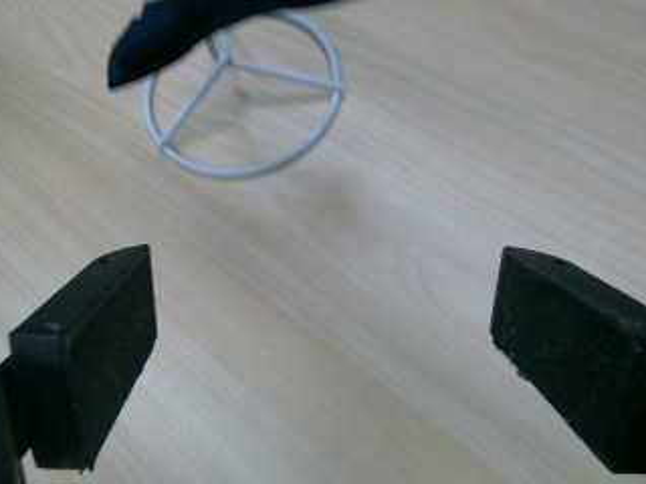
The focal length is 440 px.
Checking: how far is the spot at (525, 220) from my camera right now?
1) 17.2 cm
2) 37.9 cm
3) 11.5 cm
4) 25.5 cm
4
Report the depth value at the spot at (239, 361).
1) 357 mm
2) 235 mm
2
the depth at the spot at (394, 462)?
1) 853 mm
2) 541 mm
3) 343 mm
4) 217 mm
4
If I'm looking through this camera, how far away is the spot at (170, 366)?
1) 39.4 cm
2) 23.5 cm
2
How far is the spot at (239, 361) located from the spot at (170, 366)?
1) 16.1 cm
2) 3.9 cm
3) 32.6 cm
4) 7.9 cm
2
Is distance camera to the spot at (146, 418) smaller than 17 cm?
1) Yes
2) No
2
